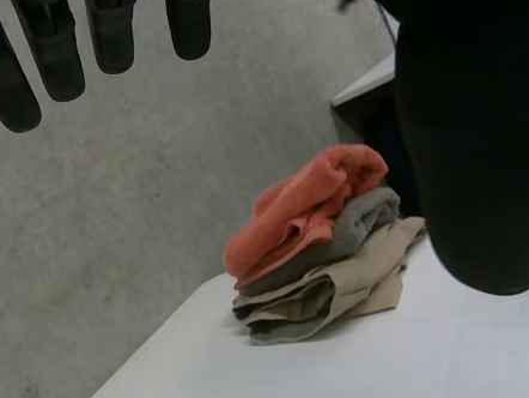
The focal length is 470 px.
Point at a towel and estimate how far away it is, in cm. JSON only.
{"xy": [372, 209], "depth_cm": 59.5}
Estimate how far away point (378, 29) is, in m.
2.359
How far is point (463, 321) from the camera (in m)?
0.454
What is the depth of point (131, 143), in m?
0.951
